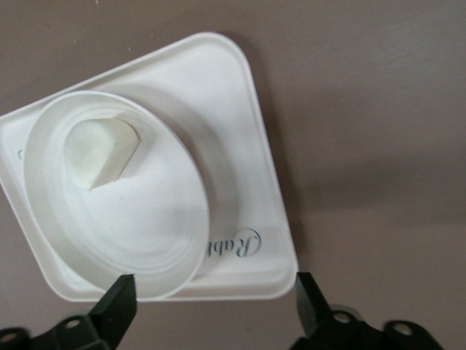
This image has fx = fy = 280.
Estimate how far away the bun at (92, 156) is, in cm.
23.7
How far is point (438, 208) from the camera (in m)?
0.196
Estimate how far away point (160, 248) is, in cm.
28.3
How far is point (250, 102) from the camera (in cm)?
21.2
